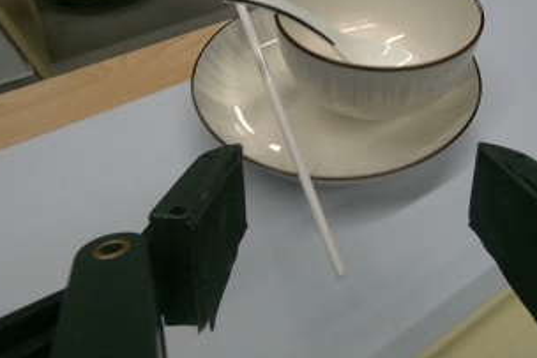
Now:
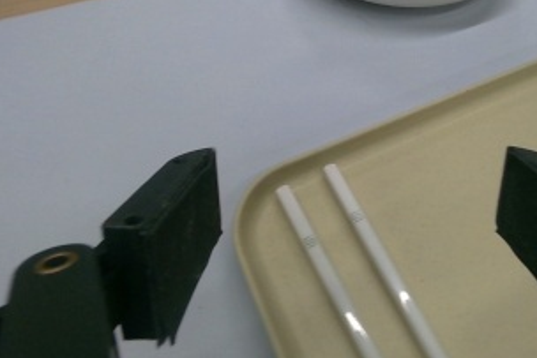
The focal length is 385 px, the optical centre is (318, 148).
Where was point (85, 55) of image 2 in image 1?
out of view
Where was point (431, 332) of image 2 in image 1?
out of view
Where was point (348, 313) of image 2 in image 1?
out of view
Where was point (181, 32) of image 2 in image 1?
[38, 236]
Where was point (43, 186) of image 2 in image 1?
out of view
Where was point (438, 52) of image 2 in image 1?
[384, 250]
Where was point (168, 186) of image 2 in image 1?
on the gripper
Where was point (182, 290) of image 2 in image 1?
on the gripper
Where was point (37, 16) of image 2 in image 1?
out of view
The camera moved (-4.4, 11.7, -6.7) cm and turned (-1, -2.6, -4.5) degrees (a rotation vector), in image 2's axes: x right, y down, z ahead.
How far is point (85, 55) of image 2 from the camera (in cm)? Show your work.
Same point in image 1: out of view, so can't triangulate
Depth ≈ 26.4 cm
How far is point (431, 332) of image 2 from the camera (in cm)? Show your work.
Same point in image 1: out of view, so can't triangulate
Depth ≈ 14.7 cm
